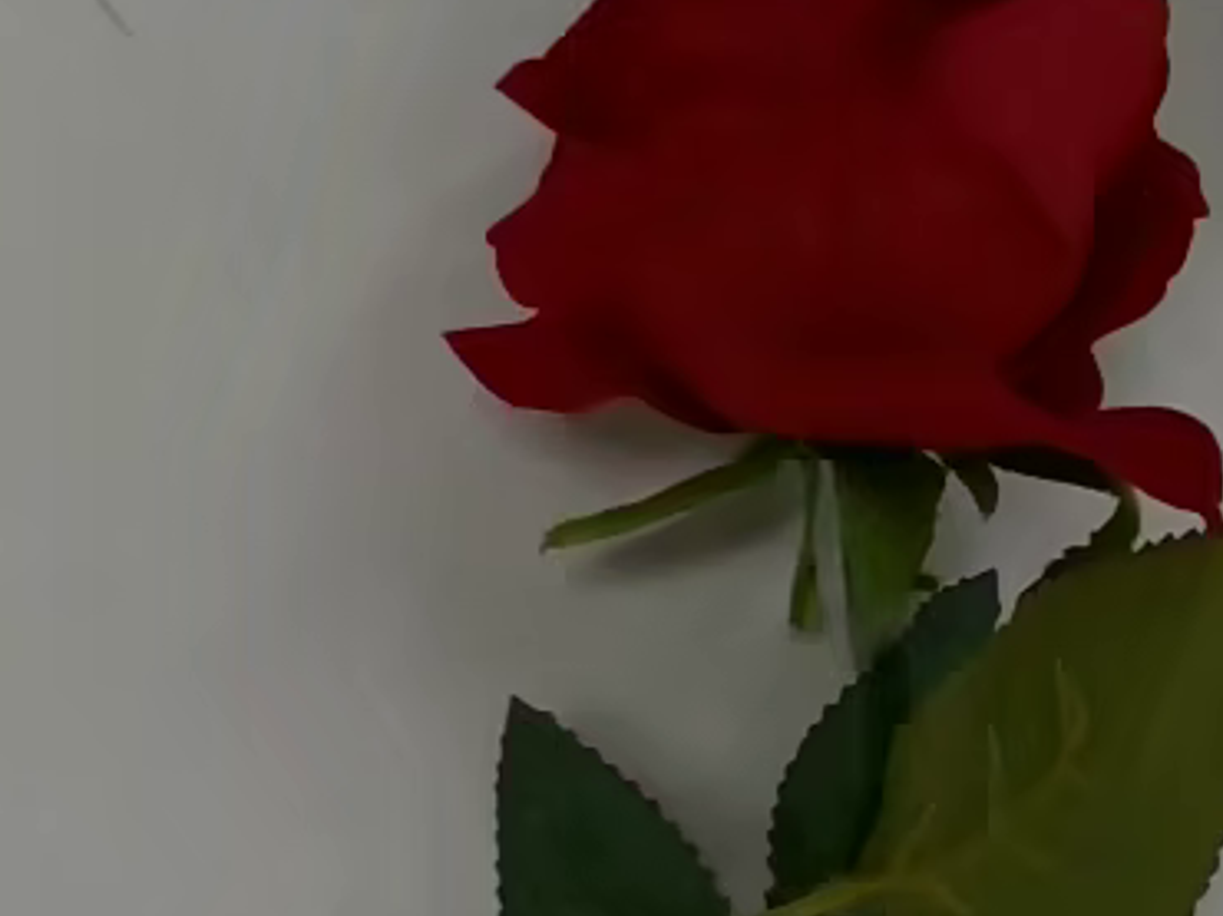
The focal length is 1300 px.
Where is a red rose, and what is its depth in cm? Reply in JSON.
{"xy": [844, 200], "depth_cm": 12.7}
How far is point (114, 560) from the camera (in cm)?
17.0
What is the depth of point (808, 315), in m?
0.136
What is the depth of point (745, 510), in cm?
18.6
